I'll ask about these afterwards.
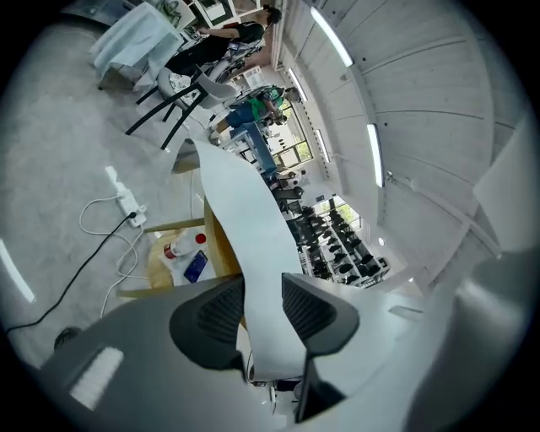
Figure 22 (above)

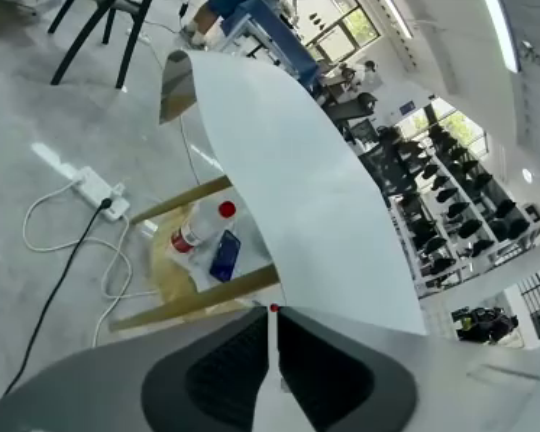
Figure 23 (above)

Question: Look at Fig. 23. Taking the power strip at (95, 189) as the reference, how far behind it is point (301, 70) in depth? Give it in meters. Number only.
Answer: 1.02

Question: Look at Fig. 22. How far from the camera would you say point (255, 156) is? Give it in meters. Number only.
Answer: 1.92

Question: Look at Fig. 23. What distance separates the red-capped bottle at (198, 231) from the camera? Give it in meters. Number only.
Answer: 0.45

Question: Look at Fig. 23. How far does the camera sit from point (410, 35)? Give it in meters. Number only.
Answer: 2.82

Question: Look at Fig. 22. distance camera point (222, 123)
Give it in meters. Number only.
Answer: 1.74

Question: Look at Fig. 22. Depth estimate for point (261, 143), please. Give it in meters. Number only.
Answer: 1.80

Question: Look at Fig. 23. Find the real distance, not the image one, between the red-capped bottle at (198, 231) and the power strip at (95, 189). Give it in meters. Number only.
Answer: 0.53

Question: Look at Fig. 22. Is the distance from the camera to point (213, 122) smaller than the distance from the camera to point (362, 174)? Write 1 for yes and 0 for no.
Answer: 1

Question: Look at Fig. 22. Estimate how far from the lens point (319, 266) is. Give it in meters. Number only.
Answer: 2.28

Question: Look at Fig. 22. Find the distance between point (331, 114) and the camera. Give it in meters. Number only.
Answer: 2.86

